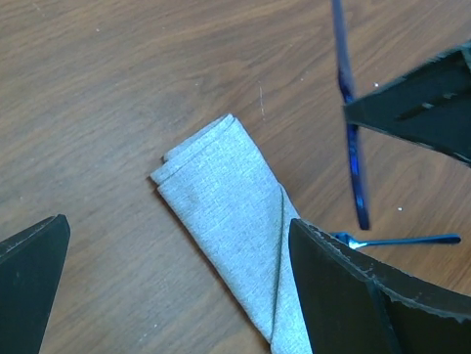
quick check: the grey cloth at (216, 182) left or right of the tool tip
right
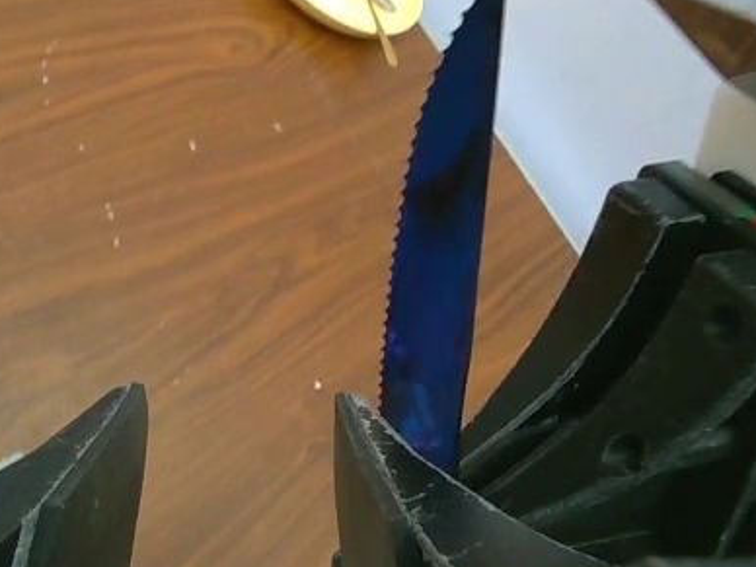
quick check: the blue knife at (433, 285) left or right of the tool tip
right
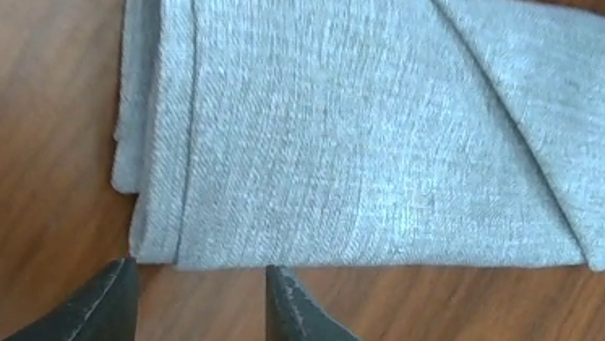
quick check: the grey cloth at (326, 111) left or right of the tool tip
right
